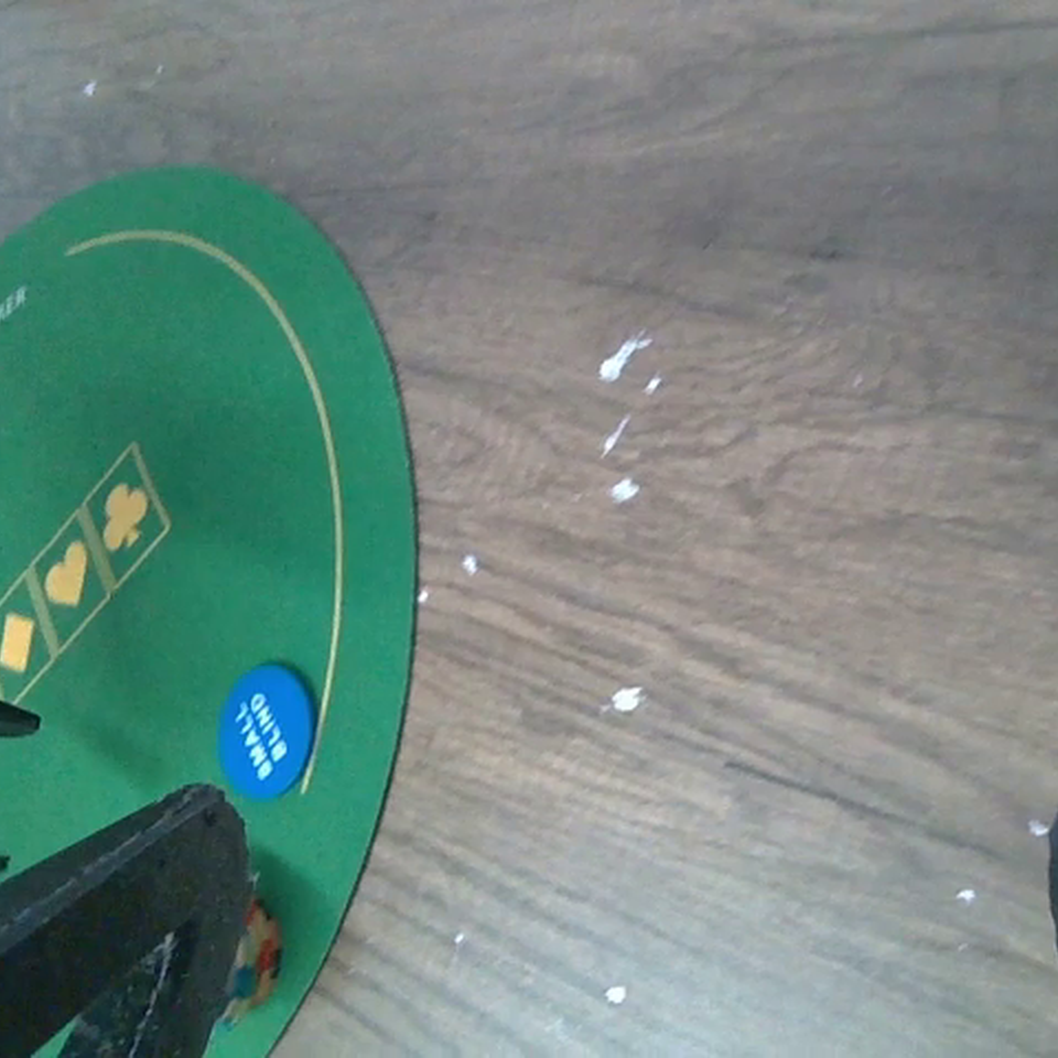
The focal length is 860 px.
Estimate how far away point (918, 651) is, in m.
0.231
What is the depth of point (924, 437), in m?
0.242
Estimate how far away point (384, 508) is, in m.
0.325
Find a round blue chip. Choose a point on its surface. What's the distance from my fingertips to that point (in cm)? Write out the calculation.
Where the fingertips would meet: at (649, 839), depth ~ 9.5 cm
Round blue chip: at (265, 726), depth ~ 32.4 cm
Ahead = object depth - fingertip depth = 32.4 - 9.5 = 22.9 cm
Right of the fingertips ~ -14.1 cm
Down from the fingertips ~ 4.0 cm
Distance = sqrt(ahead**2 + right**2 + down**2) = sqrt(22.9**2 + (-14.1)**2 + 4.0**2) = 27.2 cm
